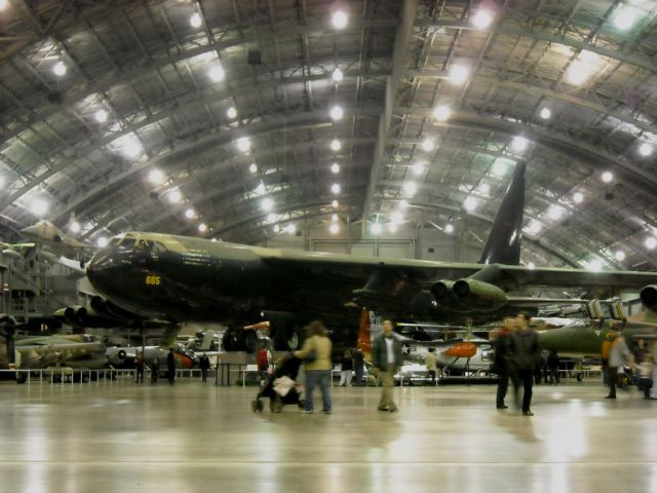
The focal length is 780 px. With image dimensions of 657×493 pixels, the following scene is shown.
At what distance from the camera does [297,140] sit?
51469 mm

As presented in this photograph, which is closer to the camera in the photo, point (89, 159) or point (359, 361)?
point (359, 361)

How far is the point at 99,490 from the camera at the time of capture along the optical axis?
18.1ft

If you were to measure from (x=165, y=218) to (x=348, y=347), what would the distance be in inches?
1331

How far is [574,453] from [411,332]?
27.0 m

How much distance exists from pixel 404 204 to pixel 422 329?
1400 inches

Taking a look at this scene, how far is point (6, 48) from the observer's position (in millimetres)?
29797

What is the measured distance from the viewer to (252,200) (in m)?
63.3

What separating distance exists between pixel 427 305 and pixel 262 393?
16.1 meters

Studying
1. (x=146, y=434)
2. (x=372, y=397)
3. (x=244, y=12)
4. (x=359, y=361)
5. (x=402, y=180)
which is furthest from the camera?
(x=402, y=180)

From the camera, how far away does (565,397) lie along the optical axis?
18312 mm

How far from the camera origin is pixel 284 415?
12422 millimetres

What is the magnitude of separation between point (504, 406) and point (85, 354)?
26425 mm

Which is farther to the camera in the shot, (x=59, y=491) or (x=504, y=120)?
(x=504, y=120)

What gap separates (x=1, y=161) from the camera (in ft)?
131

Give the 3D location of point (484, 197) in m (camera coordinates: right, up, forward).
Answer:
(12.64, 3.96, 63.47)

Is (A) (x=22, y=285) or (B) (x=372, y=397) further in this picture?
(A) (x=22, y=285)

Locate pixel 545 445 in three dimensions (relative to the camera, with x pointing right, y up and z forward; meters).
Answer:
(2.31, -2.11, 8.30)

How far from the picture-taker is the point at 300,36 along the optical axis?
120 ft

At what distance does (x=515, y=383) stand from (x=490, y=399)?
168 inches

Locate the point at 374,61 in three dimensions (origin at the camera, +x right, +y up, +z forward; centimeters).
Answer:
(234, 949, 4000)

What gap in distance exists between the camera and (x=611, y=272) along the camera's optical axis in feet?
84.1

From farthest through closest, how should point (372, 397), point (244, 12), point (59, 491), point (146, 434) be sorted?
point (244, 12)
point (372, 397)
point (146, 434)
point (59, 491)
